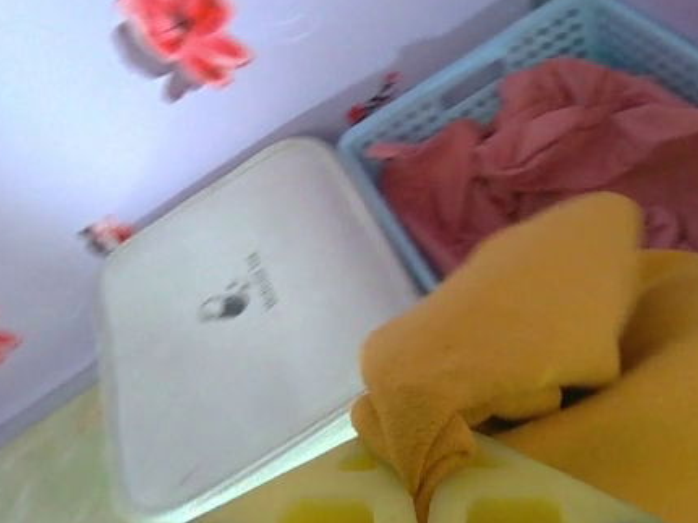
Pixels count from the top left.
The point at 183,520 lies at a distance from the soft golden-yellow t-shirt at pixel 695,376 of about 358mm.
The soft golden-yellow t-shirt at pixel 695,376 lies at roughly 104mm from the camera.
Of the point at 183,520 and the point at 251,81, the shallower in depth is the point at 183,520.
The camera sees the point at 323,229 at a depth of 463mm.
The point at 229,107 appears at a camera distance of 520mm.
From the viewpoint of this photo, the point at 297,172 is 507mm away.
